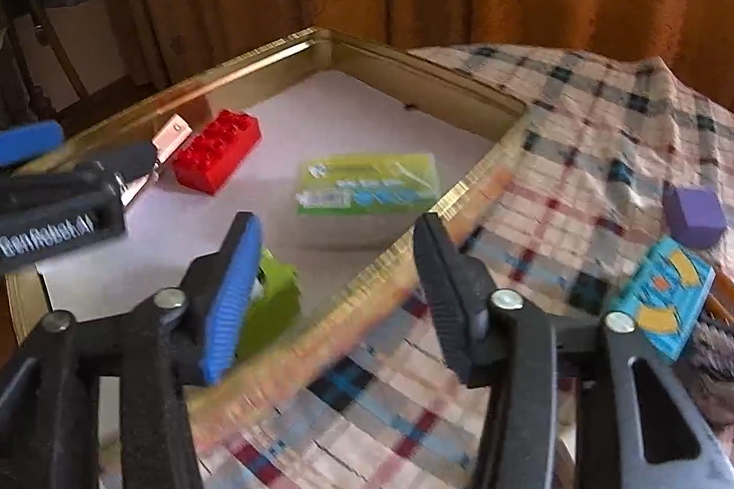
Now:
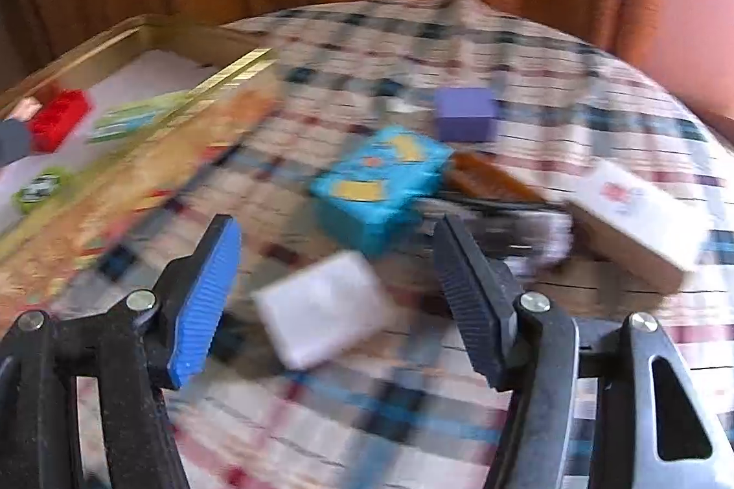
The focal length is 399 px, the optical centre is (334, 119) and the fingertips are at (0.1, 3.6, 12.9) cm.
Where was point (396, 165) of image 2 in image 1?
[681, 289]
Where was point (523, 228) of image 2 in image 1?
out of view
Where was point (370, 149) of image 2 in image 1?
[658, 267]
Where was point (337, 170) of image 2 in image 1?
[632, 291]
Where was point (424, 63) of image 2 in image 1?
[641, 144]
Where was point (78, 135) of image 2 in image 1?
[242, 175]
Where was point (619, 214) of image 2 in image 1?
out of view
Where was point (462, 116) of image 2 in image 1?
[705, 225]
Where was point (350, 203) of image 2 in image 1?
[656, 335]
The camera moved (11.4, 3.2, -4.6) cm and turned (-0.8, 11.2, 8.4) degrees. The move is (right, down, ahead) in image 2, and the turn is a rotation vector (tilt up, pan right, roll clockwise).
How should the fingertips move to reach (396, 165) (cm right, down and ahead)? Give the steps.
Same point in image 1: (681, 289)
Lens distortion: too large to triangulate
Depth: about 19.5 cm
Right of the camera = (x - centre x) * depth / focal length = (396 - 334) * 19.5 / 399 = 3.0 cm
Down from the camera = (y - centre y) * depth / focal length = (165 - 119) * 19.5 / 399 = 2.2 cm
Offset = (right, down, depth) - fingertips = (3.0, 2.2, 19.5) - (0.1, 3.6, 12.9) = (2.9, -1.4, 6.6) cm
Would the fingertips close on that exact spot? no
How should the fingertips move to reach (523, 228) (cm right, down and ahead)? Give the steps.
Same point in image 1: out of view, so can't triangulate
Depth: about 14.6 cm
Right of the camera: about 7.7 cm
Down from the camera: about 4.4 cm
Offset = (right, down, depth) - fingertips = (7.7, 4.4, 14.6) - (0.1, 3.6, 12.9) = (7.6, 0.8, 1.7) cm
Would the fingertips close on that exact spot? no
